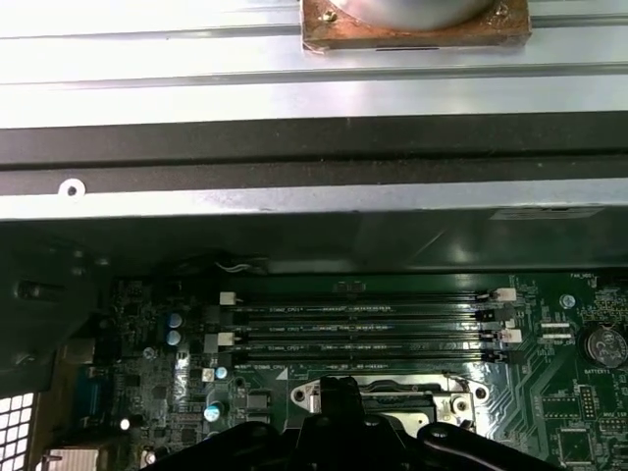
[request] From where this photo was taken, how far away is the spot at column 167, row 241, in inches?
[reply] ~5.8 inches
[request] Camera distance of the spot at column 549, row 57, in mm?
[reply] ~263 millimetres
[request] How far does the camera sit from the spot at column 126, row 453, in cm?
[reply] ~19.8 centimetres
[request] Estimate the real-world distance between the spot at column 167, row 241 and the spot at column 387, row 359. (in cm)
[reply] ~12.7 centimetres
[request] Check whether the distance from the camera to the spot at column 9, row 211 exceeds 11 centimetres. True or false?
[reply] False
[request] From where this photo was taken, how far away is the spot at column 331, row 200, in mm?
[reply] ~72 millimetres
